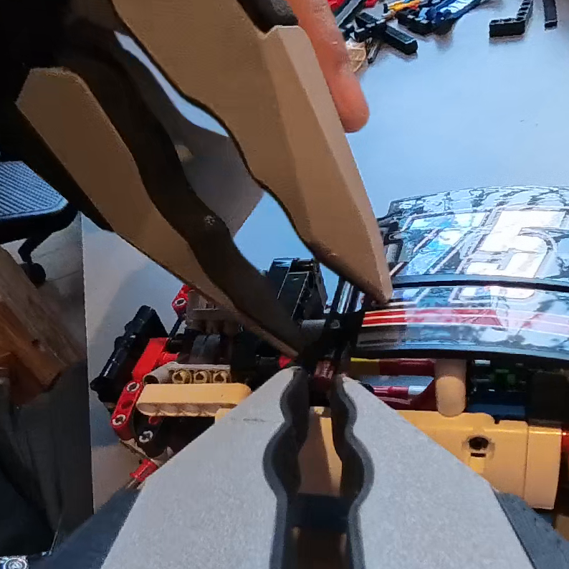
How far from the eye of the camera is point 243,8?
136mm

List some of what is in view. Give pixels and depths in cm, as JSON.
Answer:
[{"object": "grey table", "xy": [564, 107], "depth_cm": 34.9}]

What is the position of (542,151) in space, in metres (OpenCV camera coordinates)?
(0.135, -0.064, 0.322)

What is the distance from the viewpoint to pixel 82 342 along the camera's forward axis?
4.776 feet

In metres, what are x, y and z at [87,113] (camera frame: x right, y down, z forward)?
(-0.050, -0.040, 0.167)

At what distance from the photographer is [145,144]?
0.559 ft

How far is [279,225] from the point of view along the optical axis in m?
0.336

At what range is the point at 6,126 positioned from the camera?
183 mm

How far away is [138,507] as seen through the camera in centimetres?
8.7

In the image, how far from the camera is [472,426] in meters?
0.139

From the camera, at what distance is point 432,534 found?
7.9cm
